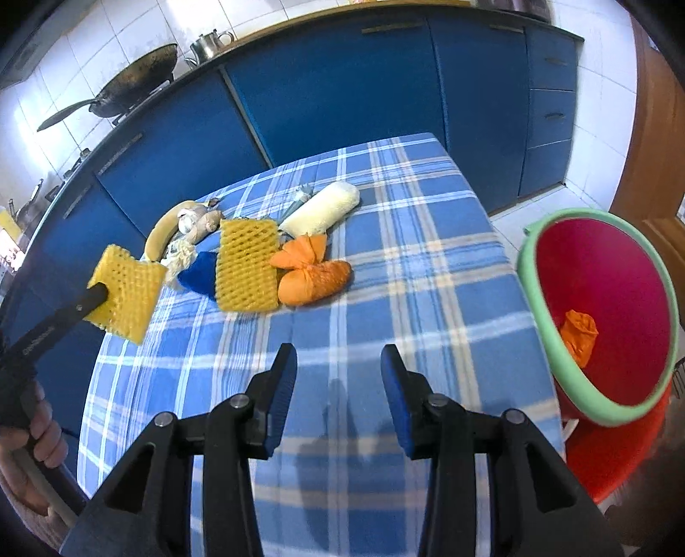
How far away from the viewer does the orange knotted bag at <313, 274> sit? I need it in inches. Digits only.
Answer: 8.1
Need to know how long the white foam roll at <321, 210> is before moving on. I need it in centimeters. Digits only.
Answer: 8.5
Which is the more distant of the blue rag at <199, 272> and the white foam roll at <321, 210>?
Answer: white foam roll
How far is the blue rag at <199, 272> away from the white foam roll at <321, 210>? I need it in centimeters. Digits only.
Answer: 13.4
